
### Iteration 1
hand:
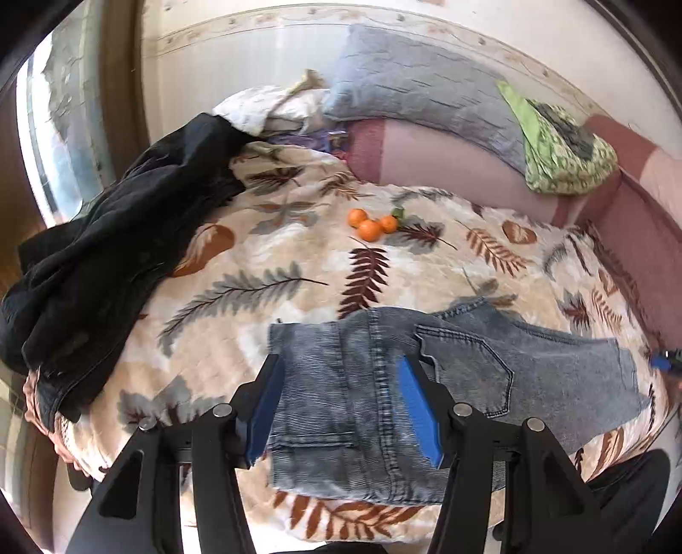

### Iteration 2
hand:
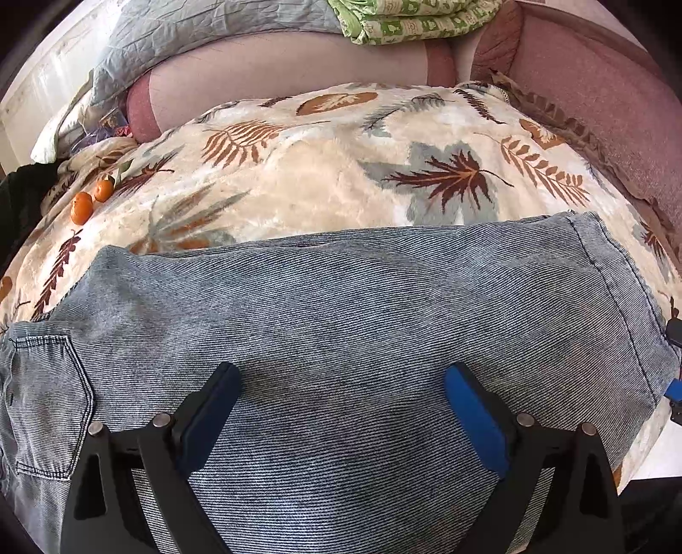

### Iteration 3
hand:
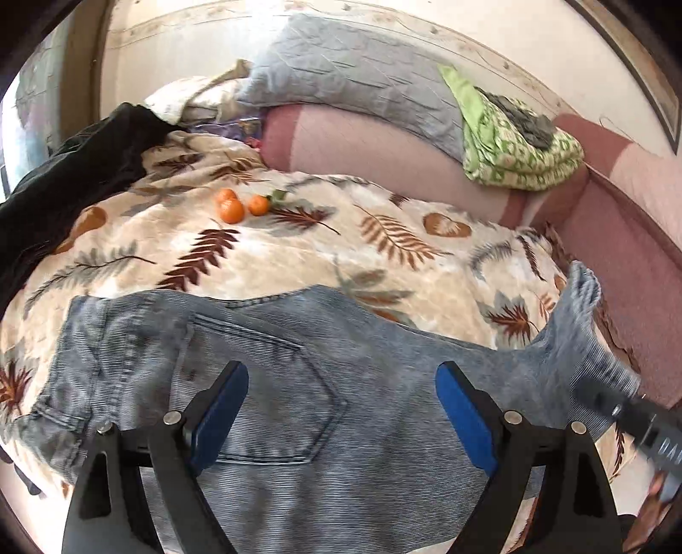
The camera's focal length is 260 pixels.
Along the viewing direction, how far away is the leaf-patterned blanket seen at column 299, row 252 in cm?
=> 34.6 centimetres.
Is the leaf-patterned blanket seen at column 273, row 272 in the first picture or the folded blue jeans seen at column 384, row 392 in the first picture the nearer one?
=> The folded blue jeans.
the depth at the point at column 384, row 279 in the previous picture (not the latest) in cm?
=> 13.7 centimetres.
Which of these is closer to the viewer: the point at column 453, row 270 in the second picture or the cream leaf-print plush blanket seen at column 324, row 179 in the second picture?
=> The point at column 453, row 270 in the second picture.
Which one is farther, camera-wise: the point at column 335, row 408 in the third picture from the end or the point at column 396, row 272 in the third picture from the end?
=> The point at column 396, row 272 in the third picture from the end.
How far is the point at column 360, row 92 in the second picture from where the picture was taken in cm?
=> 37.6 centimetres.
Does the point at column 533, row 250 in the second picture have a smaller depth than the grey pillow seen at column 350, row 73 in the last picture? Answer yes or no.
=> Yes.
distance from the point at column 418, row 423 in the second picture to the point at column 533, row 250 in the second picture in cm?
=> 12.8 centimetres.
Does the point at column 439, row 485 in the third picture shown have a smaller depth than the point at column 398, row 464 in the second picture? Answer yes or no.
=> No.
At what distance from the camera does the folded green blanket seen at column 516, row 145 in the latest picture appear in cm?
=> 44.9 centimetres.
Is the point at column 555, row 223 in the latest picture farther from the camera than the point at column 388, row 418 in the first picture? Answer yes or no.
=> Yes.
